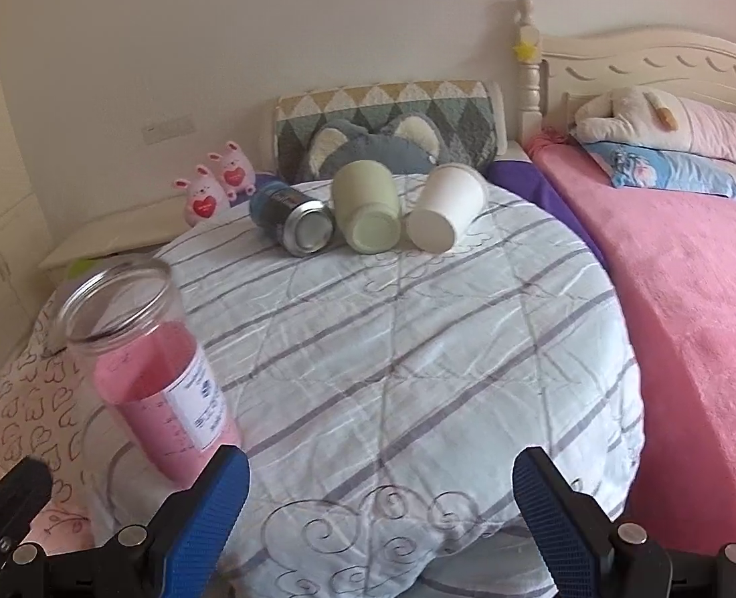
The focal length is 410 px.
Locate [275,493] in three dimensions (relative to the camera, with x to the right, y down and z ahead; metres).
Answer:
(-0.056, 0.113, 0.220)

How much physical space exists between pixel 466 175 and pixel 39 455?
1.146m

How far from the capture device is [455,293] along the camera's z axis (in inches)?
13.87

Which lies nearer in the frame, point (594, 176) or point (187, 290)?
point (187, 290)

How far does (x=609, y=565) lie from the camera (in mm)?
57

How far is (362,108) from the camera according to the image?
1.148 meters

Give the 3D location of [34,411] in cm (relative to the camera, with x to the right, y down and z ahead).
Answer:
(-99.9, 29.7, 89.7)

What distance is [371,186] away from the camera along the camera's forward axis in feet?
1.402

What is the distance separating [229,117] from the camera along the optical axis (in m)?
1.359

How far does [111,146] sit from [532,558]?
1.911 meters

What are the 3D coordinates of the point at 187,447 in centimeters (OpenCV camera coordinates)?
(-10.1, 8.0, 20.3)

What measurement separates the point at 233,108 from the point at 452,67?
2.531ft

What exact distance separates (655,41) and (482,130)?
0.767 meters

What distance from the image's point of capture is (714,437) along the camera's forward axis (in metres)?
0.343

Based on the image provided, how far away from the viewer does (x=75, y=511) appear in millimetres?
514

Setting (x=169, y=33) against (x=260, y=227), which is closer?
(x=260, y=227)

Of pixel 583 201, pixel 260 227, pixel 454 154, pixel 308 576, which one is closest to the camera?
pixel 308 576

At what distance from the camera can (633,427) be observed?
1.041ft

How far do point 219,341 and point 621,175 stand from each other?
103.6cm

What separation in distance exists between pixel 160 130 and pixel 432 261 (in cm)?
147.6

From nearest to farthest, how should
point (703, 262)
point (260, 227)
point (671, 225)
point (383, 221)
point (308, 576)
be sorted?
point (308, 576) → point (383, 221) → point (260, 227) → point (703, 262) → point (671, 225)

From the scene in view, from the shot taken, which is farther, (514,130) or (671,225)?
(514,130)

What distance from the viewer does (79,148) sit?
1441mm
